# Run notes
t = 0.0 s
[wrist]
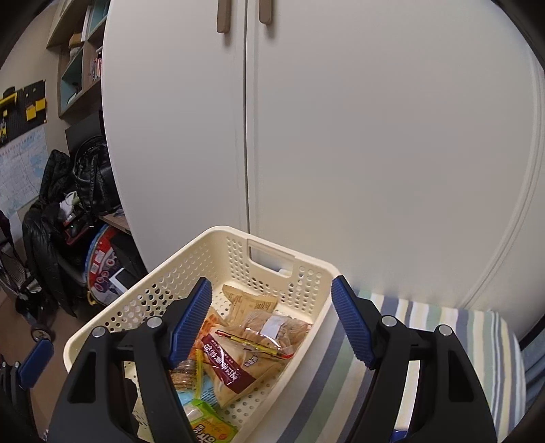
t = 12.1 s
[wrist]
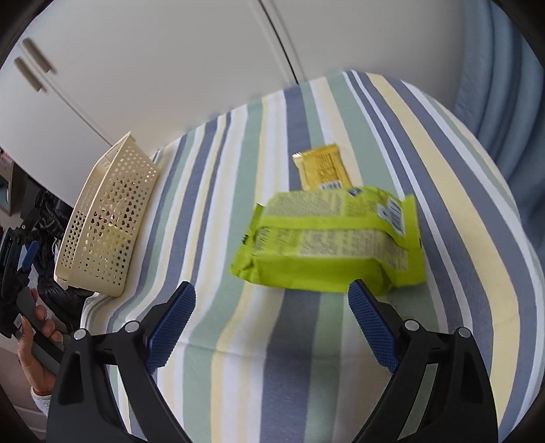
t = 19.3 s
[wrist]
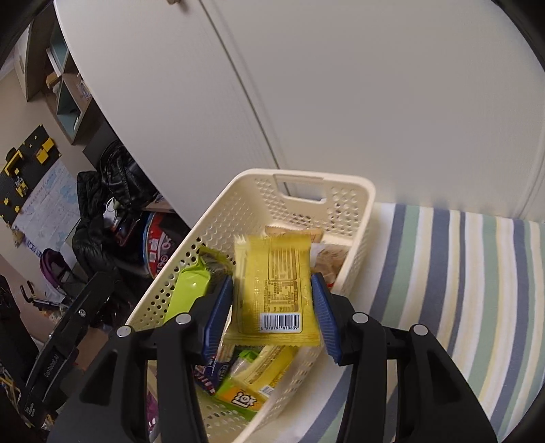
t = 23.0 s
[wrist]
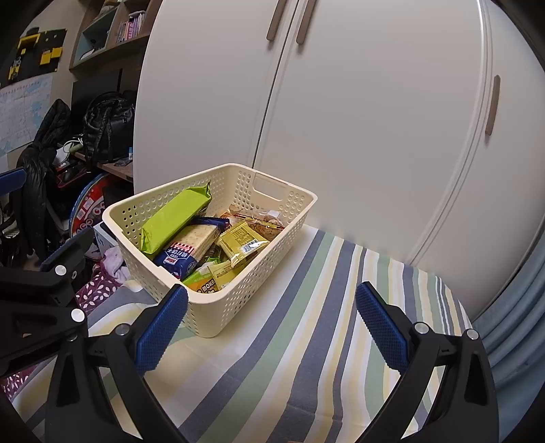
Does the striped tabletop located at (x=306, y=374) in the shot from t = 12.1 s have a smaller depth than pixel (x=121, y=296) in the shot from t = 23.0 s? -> yes
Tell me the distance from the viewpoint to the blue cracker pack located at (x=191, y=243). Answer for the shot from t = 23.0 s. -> around 0.241 meters
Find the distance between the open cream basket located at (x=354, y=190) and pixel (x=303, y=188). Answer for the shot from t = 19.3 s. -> around 0.067 meters
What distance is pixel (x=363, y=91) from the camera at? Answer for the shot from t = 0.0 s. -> around 0.181 meters
